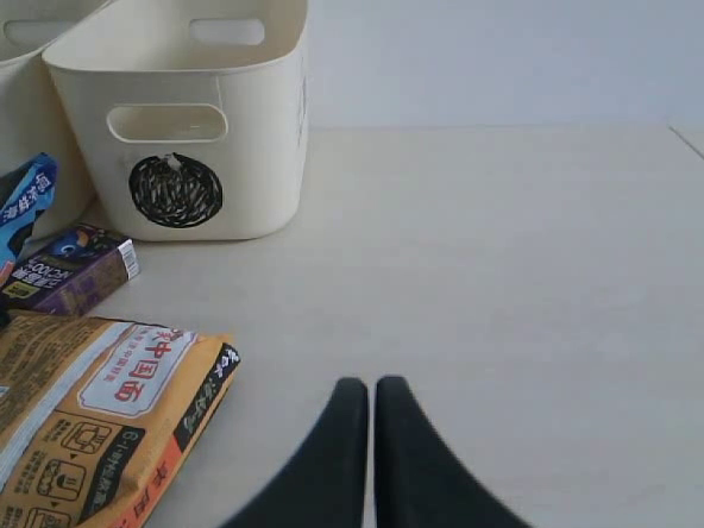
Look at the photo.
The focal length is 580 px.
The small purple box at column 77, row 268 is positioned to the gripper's left.
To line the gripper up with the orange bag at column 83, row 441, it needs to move 13.1cm left.
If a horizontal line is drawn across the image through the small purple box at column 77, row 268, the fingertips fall below it.
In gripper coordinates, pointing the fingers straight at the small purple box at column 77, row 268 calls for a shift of 20.0cm left and 7.2cm down.
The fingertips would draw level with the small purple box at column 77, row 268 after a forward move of 27.3cm.
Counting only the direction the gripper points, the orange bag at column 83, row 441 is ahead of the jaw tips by 12.1cm.
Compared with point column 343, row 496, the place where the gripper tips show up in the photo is higher.
